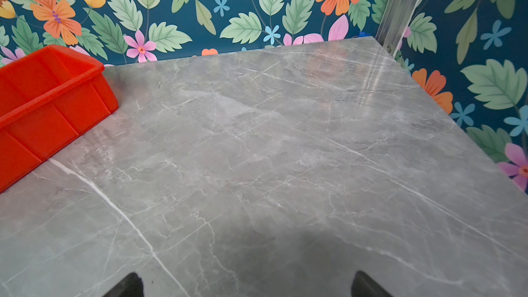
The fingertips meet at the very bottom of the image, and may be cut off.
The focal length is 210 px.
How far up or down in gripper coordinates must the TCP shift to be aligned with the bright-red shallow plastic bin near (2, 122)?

up: 3.1 centimetres

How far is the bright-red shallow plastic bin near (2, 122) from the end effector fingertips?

roughly 27.2 centimetres

